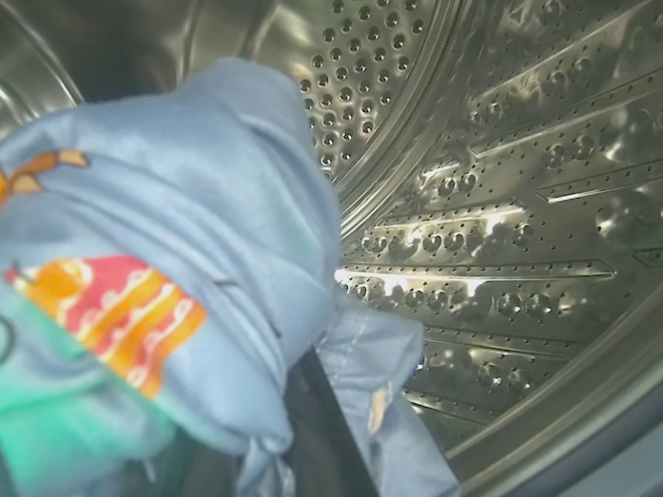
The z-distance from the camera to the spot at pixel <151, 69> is 28.1 centimetres.
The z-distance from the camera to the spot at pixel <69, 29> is 25.7 centimetres.
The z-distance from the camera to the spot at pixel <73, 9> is 25.2 centimetres.
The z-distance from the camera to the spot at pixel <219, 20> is 27.8 centimetres.
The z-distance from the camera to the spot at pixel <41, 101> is 27.0 centimetres.
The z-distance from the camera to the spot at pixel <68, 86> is 27.0 centimetres.
